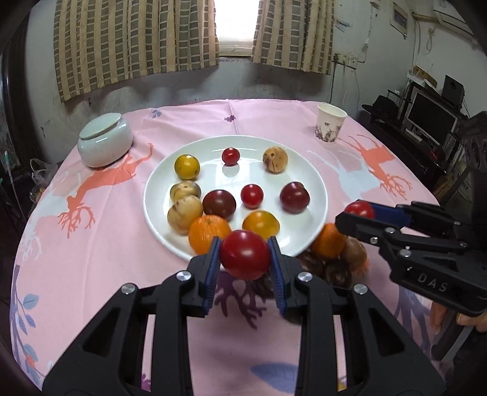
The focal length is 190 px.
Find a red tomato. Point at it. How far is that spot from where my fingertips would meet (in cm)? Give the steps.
Where the fingertips would meet: at (243, 242), depth ~ 13.1 cm
Red tomato: at (245, 253), depth ~ 9.9 cm
Forward = object depth - fingertip depth = 9.9 - 13.1 = -3.2 cm
Right of the fingertips ~ 0.1 cm
Down from the fingertips ~ -0.2 cm
Total distance = sqrt(forward**2 + right**2 + down**2) = sqrt((-3.2)**2 + 0.1**2 + (-0.2)**2) = 3.2 cm
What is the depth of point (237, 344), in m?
0.138
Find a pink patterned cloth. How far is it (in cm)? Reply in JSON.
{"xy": [91, 259], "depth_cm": 17.8}
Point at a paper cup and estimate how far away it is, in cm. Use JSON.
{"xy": [330, 126], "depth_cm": 36.3}
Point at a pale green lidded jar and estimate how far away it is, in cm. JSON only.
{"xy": [105, 140], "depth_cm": 28.7}
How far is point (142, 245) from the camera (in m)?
0.208
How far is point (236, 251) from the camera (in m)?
0.100
